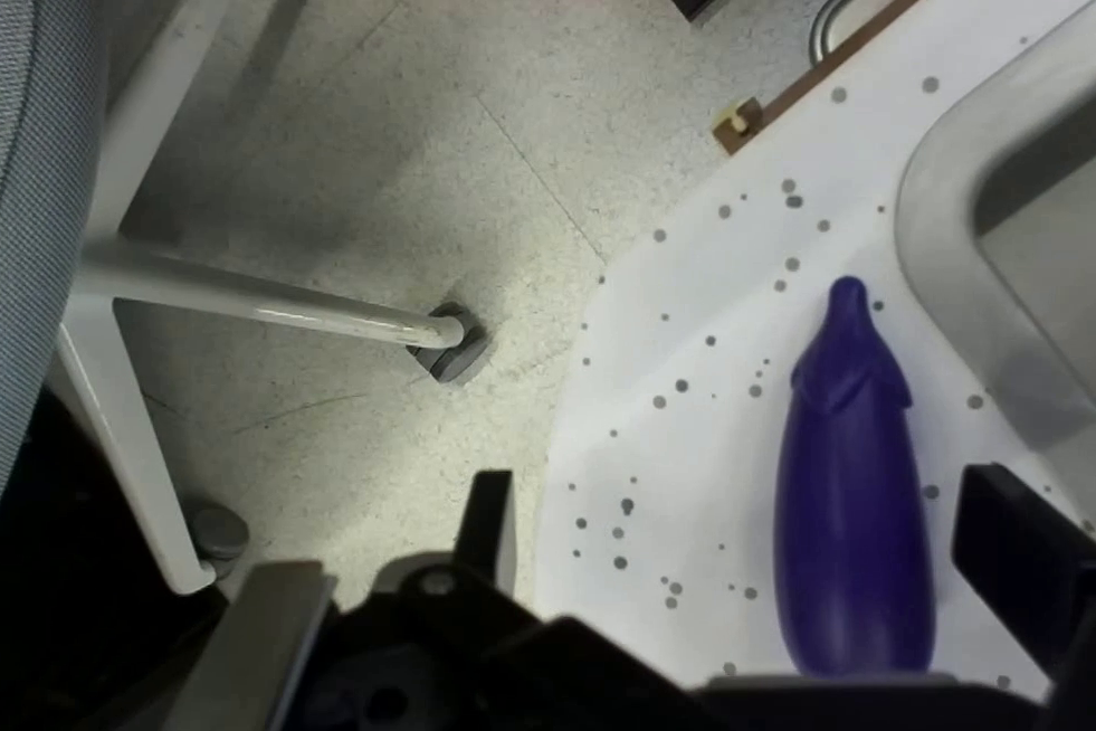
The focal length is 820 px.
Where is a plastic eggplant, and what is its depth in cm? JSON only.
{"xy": [857, 527], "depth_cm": 15.1}
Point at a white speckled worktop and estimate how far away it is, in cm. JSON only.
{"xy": [672, 468], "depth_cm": 18.6}
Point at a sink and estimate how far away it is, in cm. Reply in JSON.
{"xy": [1029, 368], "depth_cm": 15.8}
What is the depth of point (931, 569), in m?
0.15
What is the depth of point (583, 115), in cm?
71.9
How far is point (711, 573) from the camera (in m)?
0.19
